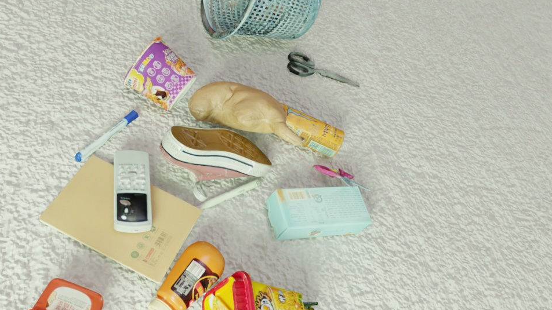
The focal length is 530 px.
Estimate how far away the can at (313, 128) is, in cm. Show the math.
Edges: (286, 120), (341, 145)
Real span parallel to the image plane: about 11.7 cm
Span in pixels = sqrt((341 - 286)^2 + (145 - 120)^2) = 60 px
Depth = focal length * real span / span in pixels = 530 * 11.7 / 60 = 103.3 cm
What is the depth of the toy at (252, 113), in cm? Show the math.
Edges: (188, 107), (300, 137)
Real span parallel to the image plane: about 20.6 cm
Span in pixels = sqrt((300 - 188)^2 + (137 - 107)^2) = 116 px
Depth = focal length * real span / span in pixels = 530 * 20.6 / 116 = 94.1 cm
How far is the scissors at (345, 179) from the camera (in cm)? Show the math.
Edges: (314, 164), (370, 190)
Real span parallel to the image plane: about 11.2 cm
Span in pixels = sqrt((370 - 314)^2 + (190 - 164)^2) = 62 px
Depth = focal length * real span / span in pixels = 530 * 11.2 / 62 = 95.7 cm
